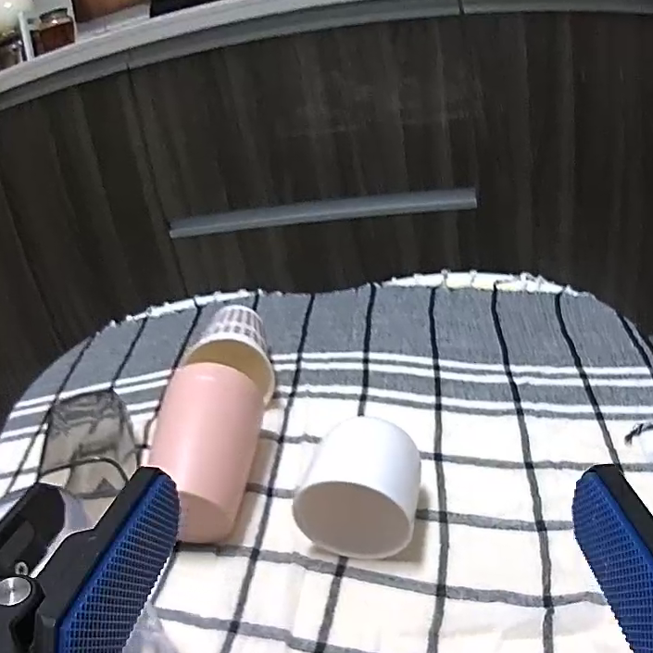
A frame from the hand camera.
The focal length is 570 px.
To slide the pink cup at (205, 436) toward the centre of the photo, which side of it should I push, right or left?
left

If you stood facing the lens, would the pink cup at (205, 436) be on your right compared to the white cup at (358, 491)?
yes

